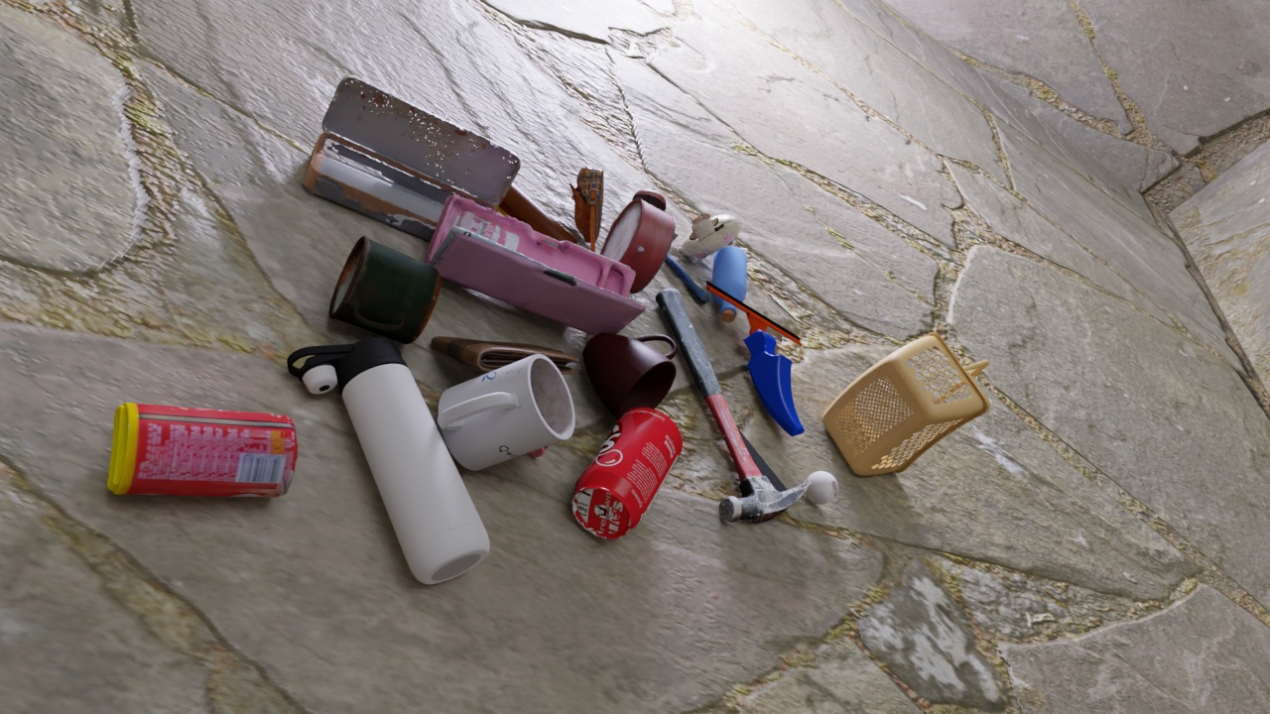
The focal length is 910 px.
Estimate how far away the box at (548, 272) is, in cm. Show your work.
Edges: (434, 229), (639, 314)
Physical span ≈ 24.1 cm
Span in the image = sqrt((639 - 434)^2 + (314 - 229)^2) = 222 px
Depth = focal length * physical span / span in the image = 910 * 24.1 / 222 = 98.8 cm
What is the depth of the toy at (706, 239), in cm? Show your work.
Edges: (680, 252), (739, 221)
Physical span ≈ 9.2 cm
Span in the image = sqrt((739 - 680)^2 + (252 - 221)^2) = 67 px
Depth = focal length * physical span / span in the image = 910 * 9.2 / 67 = 125.0 cm
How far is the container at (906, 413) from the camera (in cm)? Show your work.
Edges: (845, 461), (986, 361)
Physical span ≈ 22.9 cm
Span in the image = sqrt((986 - 845)^2 + (461 - 361)^2) = 173 px
Depth = focal length * physical span / span in the image = 910 * 22.9 / 173 = 120.5 cm
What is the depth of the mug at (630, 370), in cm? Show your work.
Edges: (585, 370), (676, 370)
Physical span ≈ 10.1 cm
Span in the image = 676 - 585 = 91 px
Depth = focal length * physical span / span in the image = 910 * 10.1 / 91 = 101.0 cm
